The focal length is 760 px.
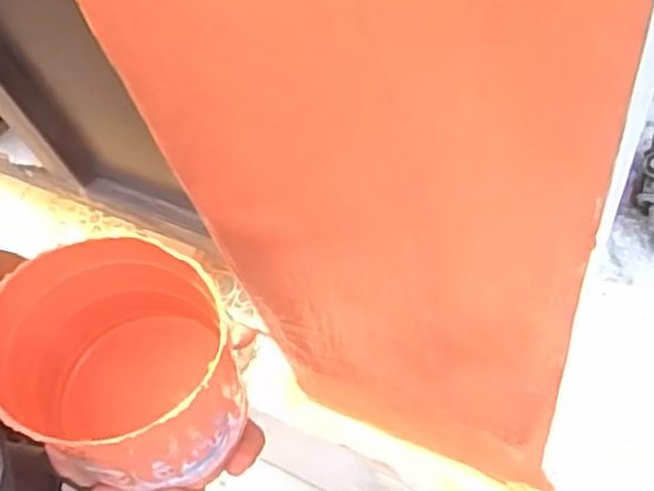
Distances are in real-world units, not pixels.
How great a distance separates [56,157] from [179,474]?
0.303 m

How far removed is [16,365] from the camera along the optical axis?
30.7 cm

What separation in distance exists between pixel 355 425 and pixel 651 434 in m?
0.201

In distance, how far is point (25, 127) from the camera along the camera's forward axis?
0.538m

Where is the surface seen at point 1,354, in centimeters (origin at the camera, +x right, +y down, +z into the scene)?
(-12.6, 4.2, 29.9)

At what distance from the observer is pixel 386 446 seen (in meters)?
0.538

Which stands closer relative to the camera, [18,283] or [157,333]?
[18,283]

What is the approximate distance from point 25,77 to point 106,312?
20.0cm

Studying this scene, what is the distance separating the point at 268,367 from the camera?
1.962ft

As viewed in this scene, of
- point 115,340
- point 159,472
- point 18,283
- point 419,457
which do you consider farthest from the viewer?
point 419,457

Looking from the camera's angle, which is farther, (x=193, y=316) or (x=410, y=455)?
(x=410, y=455)

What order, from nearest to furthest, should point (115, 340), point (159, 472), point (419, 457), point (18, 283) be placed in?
point (18, 283) → point (159, 472) → point (115, 340) → point (419, 457)

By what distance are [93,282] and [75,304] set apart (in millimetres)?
12

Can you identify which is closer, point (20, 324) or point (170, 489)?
point (20, 324)

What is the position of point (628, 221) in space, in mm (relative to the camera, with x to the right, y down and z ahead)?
(217, -17, 543)

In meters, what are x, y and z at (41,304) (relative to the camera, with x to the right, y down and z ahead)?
(-0.114, 0.023, 0.308)

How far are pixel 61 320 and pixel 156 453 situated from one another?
0.233 feet

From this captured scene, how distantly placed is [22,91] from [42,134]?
0.043m

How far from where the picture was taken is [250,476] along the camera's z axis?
130.0 centimetres

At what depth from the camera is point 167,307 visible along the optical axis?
378mm

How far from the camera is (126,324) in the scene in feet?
1.234

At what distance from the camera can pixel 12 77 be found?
1.600 feet

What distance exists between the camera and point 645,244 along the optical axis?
53.5 centimetres
